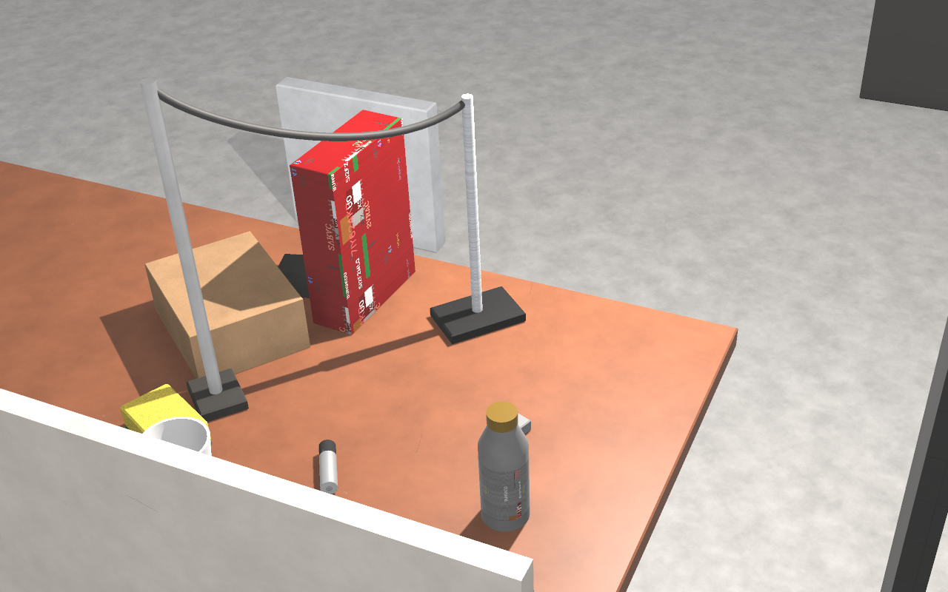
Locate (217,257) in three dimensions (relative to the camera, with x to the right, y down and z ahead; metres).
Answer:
(-0.319, -0.048, 1.448)

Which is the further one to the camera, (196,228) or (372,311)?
(196,228)

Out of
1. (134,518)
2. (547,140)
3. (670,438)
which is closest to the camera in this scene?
(134,518)

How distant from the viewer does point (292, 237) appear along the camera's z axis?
1.614m

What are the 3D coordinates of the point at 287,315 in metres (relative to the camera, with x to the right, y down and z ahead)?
(-0.219, 0.023, 1.369)

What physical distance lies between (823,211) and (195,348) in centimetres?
226.4

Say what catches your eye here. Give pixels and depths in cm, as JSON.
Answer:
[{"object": "battery", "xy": [328, 467], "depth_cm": 121.3}, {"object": "bottle", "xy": [503, 469], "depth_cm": 110.5}]

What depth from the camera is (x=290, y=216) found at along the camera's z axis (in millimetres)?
3268

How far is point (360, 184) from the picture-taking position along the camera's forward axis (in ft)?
4.447

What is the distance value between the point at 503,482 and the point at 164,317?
546mm

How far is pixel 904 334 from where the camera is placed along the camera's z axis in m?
2.724

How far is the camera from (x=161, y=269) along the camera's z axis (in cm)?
143.0

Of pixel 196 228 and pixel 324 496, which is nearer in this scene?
pixel 324 496

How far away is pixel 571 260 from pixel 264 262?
5.510ft

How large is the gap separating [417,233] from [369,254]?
1663 millimetres

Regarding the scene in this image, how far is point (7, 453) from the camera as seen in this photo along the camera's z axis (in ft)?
3.069

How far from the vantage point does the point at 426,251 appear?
10.143 ft

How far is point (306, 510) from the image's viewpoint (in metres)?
0.801
